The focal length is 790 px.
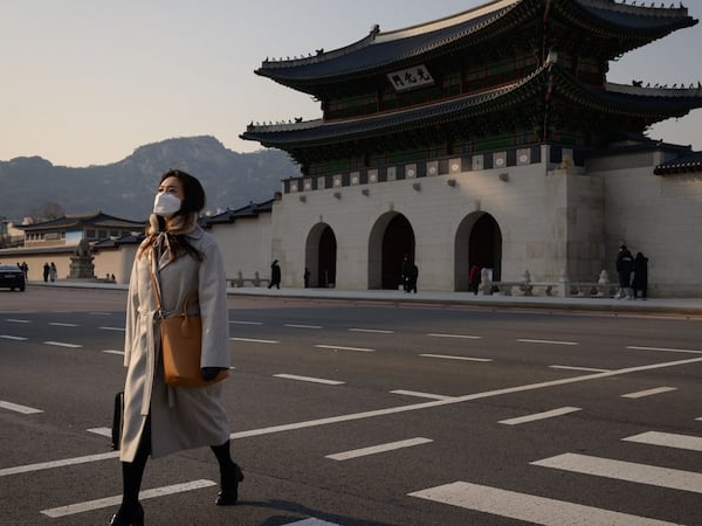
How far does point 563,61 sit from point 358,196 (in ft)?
41.3

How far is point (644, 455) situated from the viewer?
5.52 metres

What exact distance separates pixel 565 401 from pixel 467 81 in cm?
3227

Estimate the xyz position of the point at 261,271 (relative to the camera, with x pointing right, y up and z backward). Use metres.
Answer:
(-5.46, -0.54, -48.97)

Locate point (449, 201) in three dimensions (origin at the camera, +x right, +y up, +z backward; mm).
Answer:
(4555, 2831, -36368)

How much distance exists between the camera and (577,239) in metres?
31.5

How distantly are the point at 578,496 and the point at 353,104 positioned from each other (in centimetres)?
4197

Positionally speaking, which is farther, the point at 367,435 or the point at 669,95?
the point at 669,95

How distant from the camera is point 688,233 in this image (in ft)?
96.2

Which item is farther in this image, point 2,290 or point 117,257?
point 117,257

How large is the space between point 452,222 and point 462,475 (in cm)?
3156

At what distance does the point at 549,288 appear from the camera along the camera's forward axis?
102 feet

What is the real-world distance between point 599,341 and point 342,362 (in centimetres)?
526

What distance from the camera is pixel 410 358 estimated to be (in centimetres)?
1149

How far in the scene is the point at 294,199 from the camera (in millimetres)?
46028

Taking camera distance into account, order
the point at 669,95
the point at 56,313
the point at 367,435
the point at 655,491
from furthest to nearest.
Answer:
1. the point at 669,95
2. the point at 56,313
3. the point at 367,435
4. the point at 655,491

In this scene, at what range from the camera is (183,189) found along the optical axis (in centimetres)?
446

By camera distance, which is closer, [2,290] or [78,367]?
[78,367]

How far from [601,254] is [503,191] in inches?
195

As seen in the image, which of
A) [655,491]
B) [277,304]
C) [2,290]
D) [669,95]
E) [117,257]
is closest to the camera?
[655,491]

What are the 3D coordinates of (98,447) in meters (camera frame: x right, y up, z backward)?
(-1.90, -1.39, -6.10)

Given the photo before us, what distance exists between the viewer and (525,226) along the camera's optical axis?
108 ft

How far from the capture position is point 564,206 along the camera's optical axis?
31.4m
